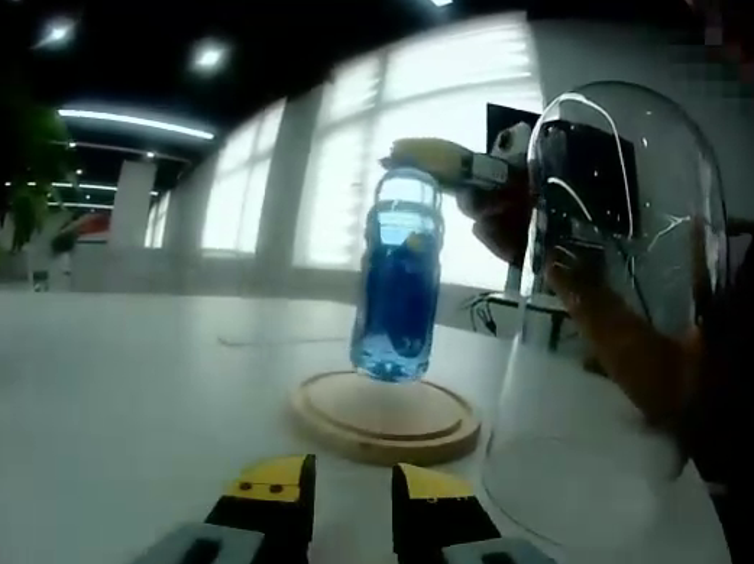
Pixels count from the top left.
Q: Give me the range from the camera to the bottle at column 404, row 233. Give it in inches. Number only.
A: 9.4
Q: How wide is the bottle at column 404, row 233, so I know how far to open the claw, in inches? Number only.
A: 2.6
